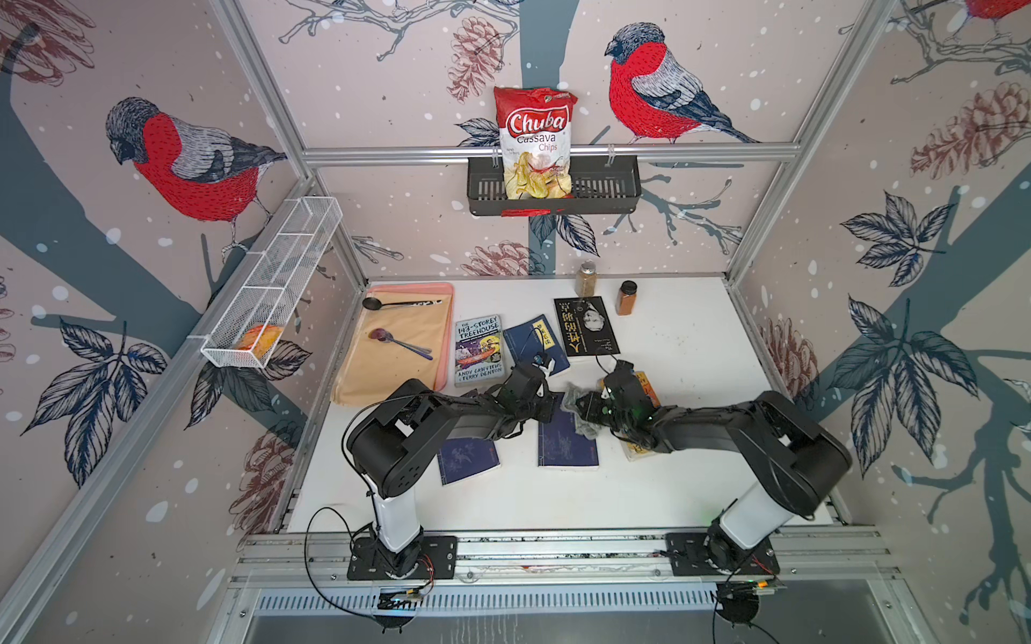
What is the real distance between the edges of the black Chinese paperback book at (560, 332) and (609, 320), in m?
0.148
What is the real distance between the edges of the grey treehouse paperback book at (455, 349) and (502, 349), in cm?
12.7
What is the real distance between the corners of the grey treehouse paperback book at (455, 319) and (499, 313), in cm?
12.7
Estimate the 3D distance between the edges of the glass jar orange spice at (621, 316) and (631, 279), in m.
0.118
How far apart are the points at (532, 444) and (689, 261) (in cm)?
77.0
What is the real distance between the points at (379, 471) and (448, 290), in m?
0.766
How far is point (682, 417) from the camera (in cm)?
63.1
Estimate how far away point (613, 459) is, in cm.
87.3
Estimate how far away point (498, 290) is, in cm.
120.4
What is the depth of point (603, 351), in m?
1.043
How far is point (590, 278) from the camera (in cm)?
112.4
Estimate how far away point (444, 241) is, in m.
1.188
